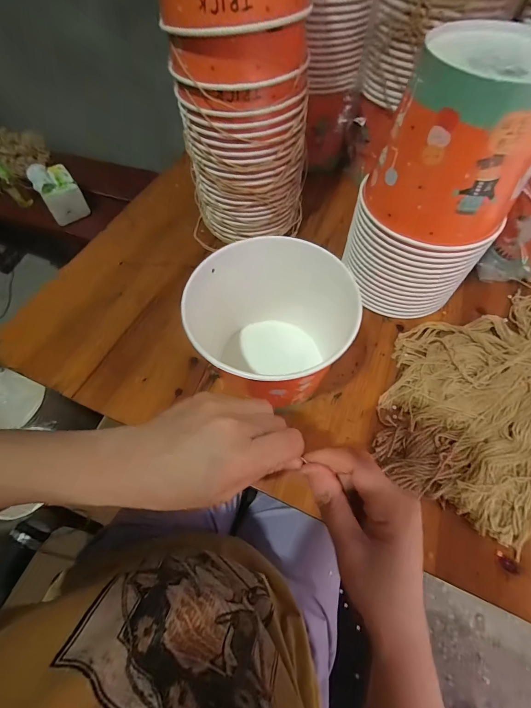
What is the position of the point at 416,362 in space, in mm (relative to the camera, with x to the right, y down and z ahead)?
(190, 11, 382)

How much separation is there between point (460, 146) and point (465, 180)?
0.030m

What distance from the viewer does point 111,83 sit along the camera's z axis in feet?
4.096

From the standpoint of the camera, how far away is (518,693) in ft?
2.407

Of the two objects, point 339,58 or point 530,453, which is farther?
point 339,58

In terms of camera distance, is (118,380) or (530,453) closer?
(530,453)

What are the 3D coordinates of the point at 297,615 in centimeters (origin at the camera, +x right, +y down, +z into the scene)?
(4.0, 32.0, 37.3)

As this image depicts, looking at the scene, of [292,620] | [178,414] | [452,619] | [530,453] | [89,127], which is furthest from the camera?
[89,127]

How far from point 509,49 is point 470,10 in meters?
0.184

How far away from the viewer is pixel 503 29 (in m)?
0.280

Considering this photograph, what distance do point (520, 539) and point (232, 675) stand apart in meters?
0.280

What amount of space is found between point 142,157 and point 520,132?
1696 mm

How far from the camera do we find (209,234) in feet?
1.730

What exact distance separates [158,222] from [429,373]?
0.475m

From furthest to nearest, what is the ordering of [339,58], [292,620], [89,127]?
[89,127] > [339,58] > [292,620]

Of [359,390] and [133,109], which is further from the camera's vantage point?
[133,109]

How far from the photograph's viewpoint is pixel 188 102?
1.200 feet

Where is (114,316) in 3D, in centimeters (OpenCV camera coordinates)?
(-22.2, -5.5, 44.8)

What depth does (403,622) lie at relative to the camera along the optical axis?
18.9 centimetres

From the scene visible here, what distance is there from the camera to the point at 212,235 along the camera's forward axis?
20.81 inches

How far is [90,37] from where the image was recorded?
112.5cm

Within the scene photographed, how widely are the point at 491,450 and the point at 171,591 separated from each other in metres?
0.338

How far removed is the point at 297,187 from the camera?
0.469 meters
